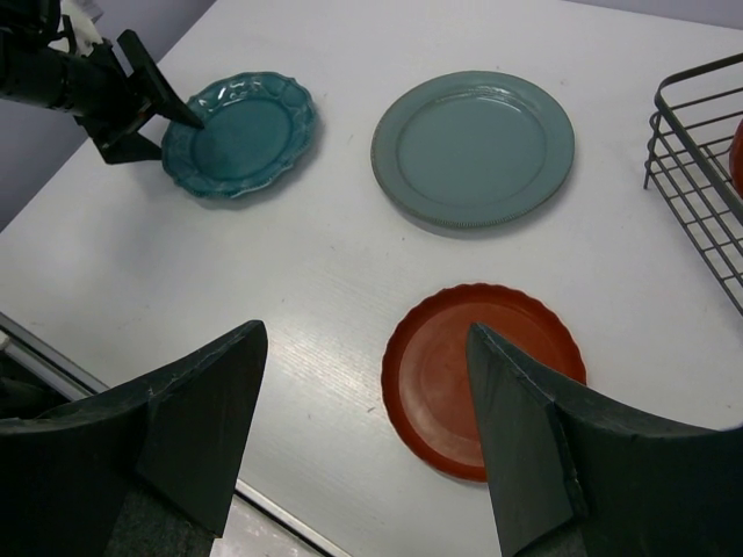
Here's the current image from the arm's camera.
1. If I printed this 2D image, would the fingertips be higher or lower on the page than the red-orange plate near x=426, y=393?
The fingertips are higher in the 2D image.
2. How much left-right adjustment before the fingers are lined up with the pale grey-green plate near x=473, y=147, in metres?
For the pale grey-green plate near x=473, y=147: 0.106 metres to the right.
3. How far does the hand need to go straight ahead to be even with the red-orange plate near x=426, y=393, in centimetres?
Still 9.9 centimetres.
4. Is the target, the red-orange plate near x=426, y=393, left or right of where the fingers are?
Right, as far as I can tell.
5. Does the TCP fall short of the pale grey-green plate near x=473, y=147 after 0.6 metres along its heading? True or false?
False
